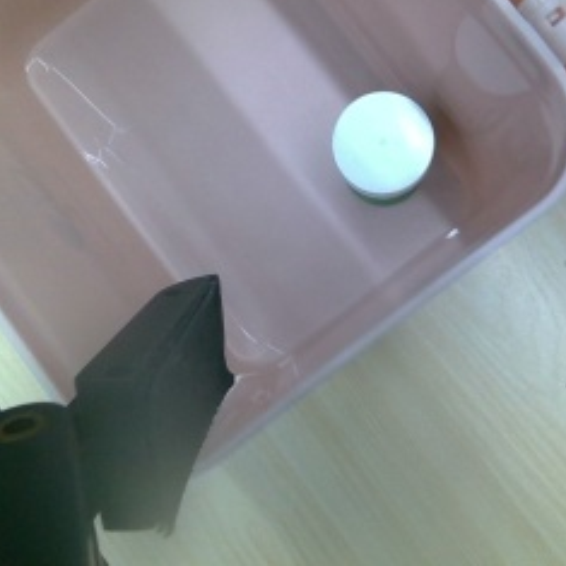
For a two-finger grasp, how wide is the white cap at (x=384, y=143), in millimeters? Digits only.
42
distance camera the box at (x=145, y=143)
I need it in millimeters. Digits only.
266
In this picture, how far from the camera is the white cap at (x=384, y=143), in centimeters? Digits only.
20.5
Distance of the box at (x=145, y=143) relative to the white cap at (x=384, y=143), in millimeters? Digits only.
133
